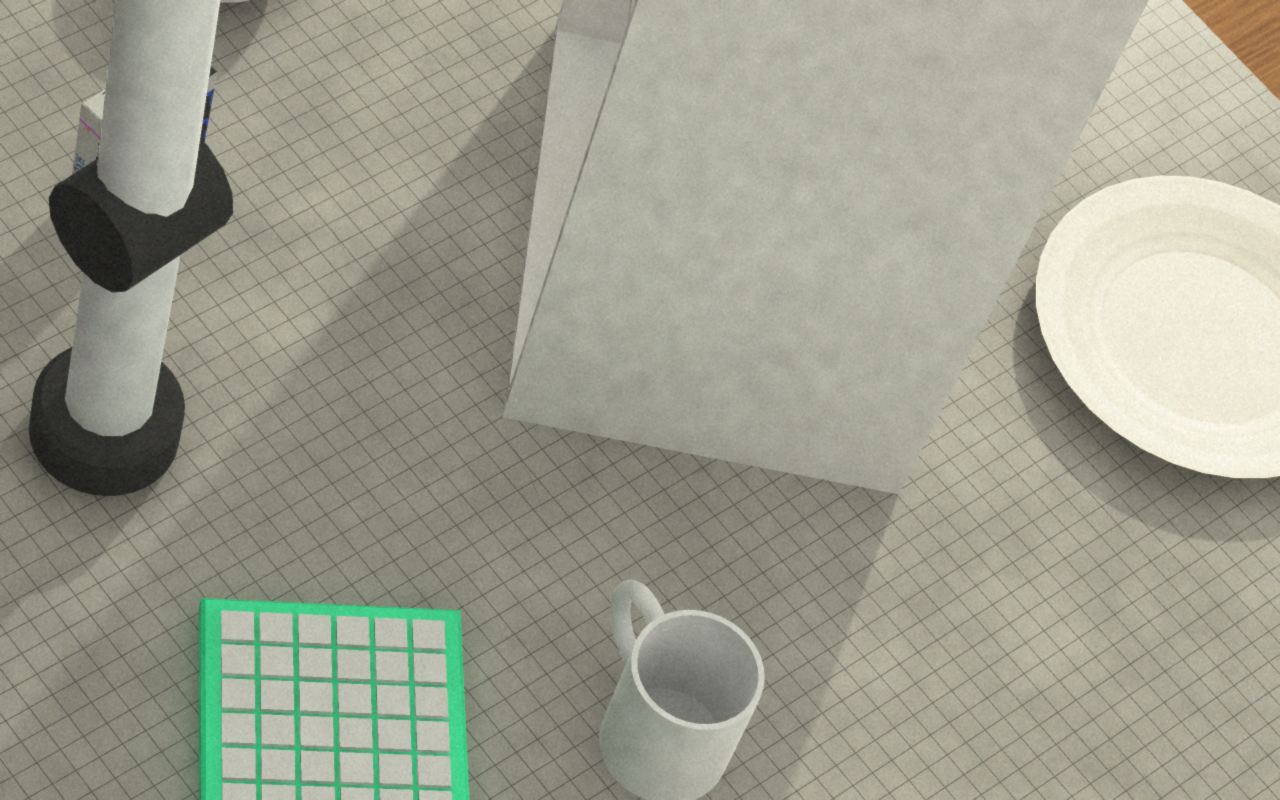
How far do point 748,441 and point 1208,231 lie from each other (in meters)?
0.334

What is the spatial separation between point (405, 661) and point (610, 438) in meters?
0.190

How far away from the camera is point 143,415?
180.5cm

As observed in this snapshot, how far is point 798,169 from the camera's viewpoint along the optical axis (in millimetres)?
1714

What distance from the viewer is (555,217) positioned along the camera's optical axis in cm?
197.4

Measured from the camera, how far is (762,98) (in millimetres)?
1674

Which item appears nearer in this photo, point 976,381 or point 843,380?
point 843,380

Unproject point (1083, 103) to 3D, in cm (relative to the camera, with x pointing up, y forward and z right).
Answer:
(13.5, 165.6, 20.2)

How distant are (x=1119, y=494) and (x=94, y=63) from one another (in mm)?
604

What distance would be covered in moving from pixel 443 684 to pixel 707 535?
0.588 ft

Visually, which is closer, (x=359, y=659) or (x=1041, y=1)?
(x=1041, y=1)

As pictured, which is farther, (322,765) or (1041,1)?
(322,765)

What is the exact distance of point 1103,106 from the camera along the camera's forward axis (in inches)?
83.21

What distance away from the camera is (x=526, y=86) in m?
2.031

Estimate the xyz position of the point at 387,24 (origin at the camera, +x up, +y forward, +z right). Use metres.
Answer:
(0.211, 2.035, -0.142)

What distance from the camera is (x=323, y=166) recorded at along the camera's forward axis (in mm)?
1971

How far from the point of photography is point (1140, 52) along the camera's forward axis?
214.3 cm
